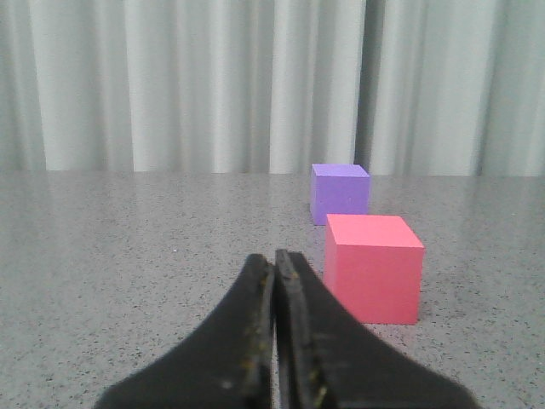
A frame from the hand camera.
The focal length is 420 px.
**closer to camera: pixel (12,203) or pixel (107,273)?**
Pixel (107,273)

**closer to camera: pixel (42,224) or pixel (21,111)?**
Pixel (42,224)

**closer to camera: pixel (244,247) or pixel (295,372)?**
Pixel (295,372)

**Pixel (214,214) — depth (cm)? No need to be exact.**
51 cm

